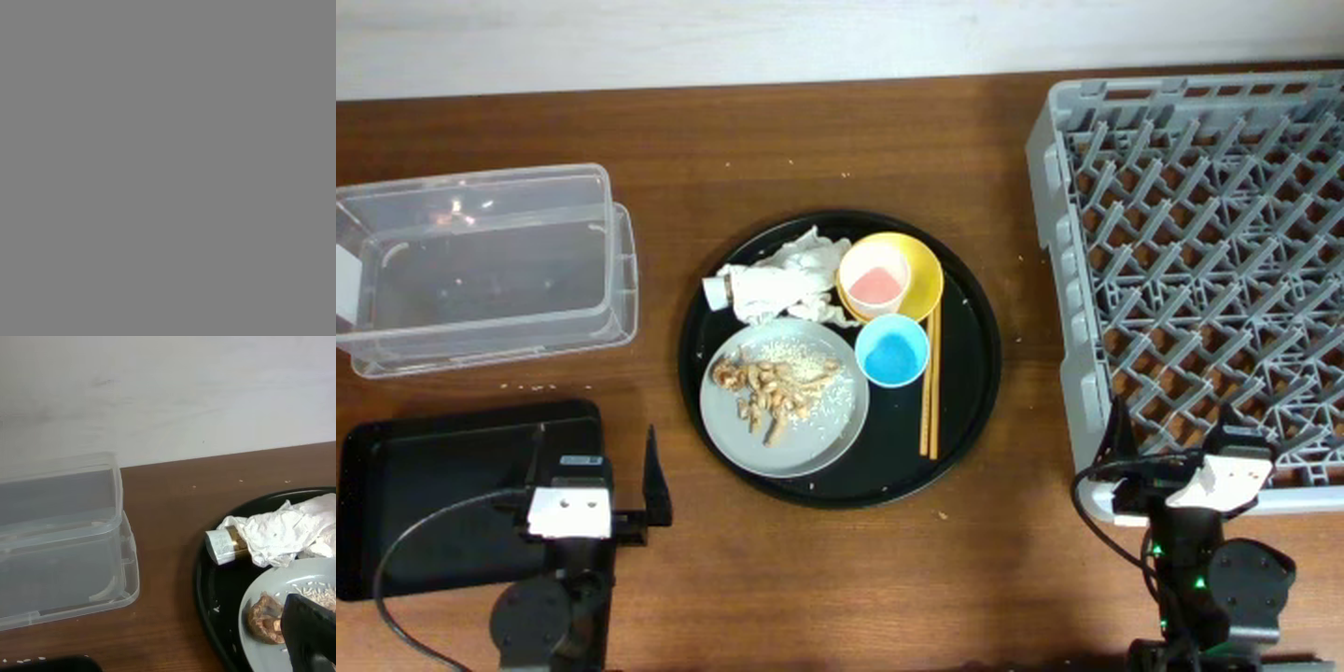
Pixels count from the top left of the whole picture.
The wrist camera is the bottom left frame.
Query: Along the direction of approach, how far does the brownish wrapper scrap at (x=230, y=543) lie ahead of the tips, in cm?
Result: approx. 20.7 cm
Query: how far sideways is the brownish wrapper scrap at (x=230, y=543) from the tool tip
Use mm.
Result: 101 mm to the right
